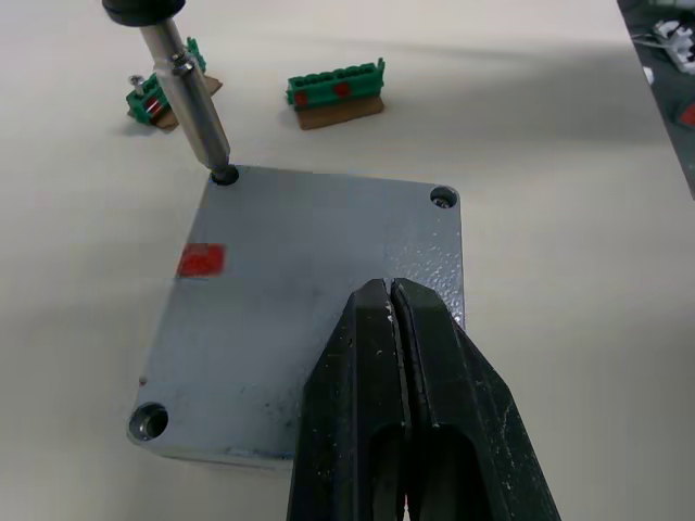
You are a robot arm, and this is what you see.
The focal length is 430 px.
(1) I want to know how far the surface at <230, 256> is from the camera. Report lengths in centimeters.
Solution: 10.4 centimeters
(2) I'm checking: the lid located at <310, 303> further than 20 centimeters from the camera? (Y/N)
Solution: N
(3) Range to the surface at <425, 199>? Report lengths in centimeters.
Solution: 11.6 centimeters
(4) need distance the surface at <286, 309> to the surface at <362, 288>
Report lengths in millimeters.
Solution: 18 millimeters
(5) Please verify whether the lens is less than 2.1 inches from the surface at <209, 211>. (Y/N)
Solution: N
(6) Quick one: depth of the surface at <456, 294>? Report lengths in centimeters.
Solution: 10.2 centimeters
